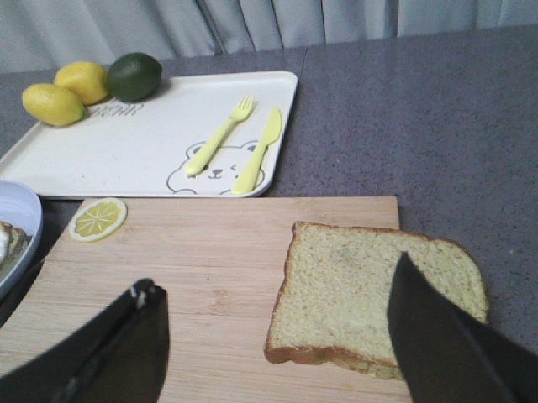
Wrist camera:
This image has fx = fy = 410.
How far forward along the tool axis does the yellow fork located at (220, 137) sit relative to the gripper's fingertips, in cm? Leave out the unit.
40.2
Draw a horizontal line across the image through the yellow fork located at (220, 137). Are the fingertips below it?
yes
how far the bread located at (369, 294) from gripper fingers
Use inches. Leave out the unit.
7.9
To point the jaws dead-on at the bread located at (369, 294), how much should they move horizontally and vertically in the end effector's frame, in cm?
right by 7.0 / down by 10.3
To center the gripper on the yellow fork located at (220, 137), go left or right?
left
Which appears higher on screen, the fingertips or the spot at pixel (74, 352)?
the fingertips
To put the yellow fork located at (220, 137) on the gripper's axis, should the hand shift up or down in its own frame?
down
